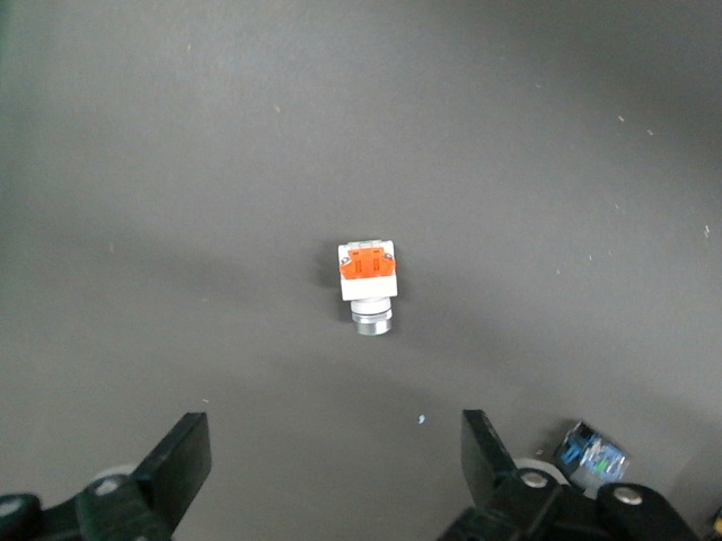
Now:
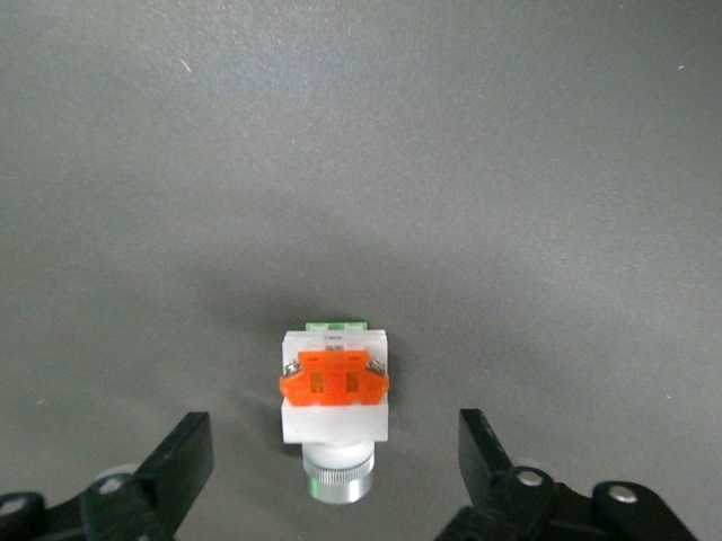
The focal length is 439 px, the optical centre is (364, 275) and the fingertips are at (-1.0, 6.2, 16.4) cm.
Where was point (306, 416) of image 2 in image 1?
[353, 284]
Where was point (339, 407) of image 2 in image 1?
[370, 278]
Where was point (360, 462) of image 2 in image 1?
[383, 311]
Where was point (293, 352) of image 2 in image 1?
[344, 252]
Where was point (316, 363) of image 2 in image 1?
[357, 255]
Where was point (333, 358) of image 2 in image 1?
[365, 252]
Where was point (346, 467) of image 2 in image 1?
[375, 313]
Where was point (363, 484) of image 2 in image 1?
[385, 324]
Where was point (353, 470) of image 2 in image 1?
[379, 315]
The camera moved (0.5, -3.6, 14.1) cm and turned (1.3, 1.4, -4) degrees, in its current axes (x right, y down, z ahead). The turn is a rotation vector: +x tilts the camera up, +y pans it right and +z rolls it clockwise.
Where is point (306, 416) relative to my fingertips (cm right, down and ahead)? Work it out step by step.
In image 1: (353, 284)
Lens distortion: small
Without the rotation = (353, 284) rotated by (-1.3, -1.4, 4) degrees = (341, 293)
Shift in y = 293 − 416 = -123 px
Pixels from centre = 293 − 275 = 18 px
Depth = (focal length × move down − pixels from centre × move ahead) ÷ shift = (439 × (-3.6) − 18 × 14.1) ÷ (-123) = (-1580.4 − 253.8) ÷ (-123) = -1834.2 ÷ (-123) = 14.9 cm
Right of the camera = (x − centre x) × depth ÷ focal length = (306 − 364) × 14.9 ÷ 439 = -2.0 cm
Down from the camera = (y − centre y) × depth ÷ focal length = (416 − 275) × 14.9 ÷ 439 = 4.8 cm
Offset = (right, down, depth) − fingertips = (-2.0, 4.8, 14.9) − (-1.0, 6.2, 16.4) = (-1.0, -1.4, -1.5) cm
Is that point where the fingertips would close? maybe
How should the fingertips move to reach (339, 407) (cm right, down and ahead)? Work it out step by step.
In image 1: (370, 278)
Lens distortion: small
Without the rotation = (370, 278) rotated by (-1.3, -1.4, 4) degrees = (359, 288)
Shift in y = 288 − 407 = -119 px
Pixels from centre = 288 − 275 = 13 px
Depth = (focal length × move down − pixels from centre × move ahead) ÷ shift = (439 × (-3.6) − 13 × 14.1) ÷ (-119) = (-1580.4 − 183.3) ÷ (-119) = -1763.7 ÷ (-119) = 14.8 cm
Right of the camera = (x − centre x) × depth ÷ focal length = (339 − 364) × 14.8 ÷ 439 = -0.8 cm
Down from the camera = (y − centre y) × depth ÷ focal length = (407 − 275) × 14.8 ÷ 439 = 4.5 cm
Offset = (right, down, depth) − fingertips = (-0.8, 4.5, 14.8) − (-1.0, 6.2, 16.4) = (0.2, -1.7, -1.6) cm
Is that point where the fingertips would close? no
